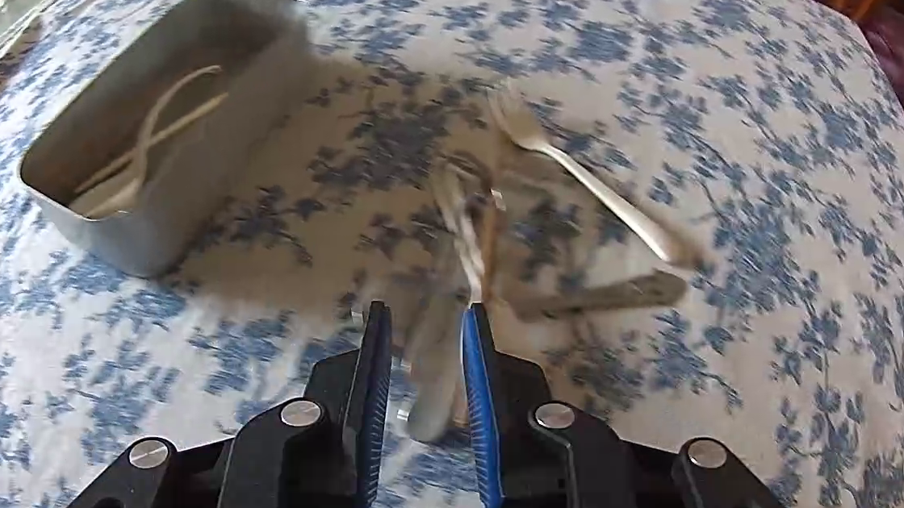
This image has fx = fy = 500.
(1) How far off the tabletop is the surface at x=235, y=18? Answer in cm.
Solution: Approximately 3.3 centimetres.
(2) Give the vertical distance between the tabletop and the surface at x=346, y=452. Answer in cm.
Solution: Approximately 13.2 centimetres.
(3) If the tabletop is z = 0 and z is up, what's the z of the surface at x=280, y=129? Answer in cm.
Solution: Approximately 0.0 centimetres.
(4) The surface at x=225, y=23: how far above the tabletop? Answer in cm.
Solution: Approximately 2.8 centimetres.
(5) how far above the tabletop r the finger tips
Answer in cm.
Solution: Approximately 9.1 centimetres.
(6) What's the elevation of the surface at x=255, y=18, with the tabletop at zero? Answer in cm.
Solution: Approximately 3.4 centimetres.
